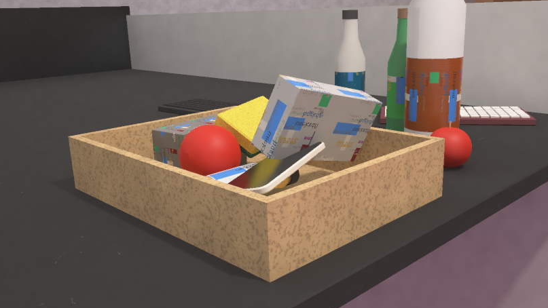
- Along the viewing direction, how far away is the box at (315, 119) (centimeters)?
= 60.9
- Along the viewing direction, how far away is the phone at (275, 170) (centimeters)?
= 56.8
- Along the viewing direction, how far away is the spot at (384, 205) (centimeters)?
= 57.8
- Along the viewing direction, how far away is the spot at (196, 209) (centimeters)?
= 53.1
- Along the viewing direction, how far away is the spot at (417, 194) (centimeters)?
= 62.3
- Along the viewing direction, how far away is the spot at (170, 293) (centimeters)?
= 45.6
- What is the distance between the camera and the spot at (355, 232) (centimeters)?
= 54.7
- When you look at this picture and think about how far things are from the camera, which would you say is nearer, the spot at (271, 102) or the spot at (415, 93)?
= spot at (271, 102)
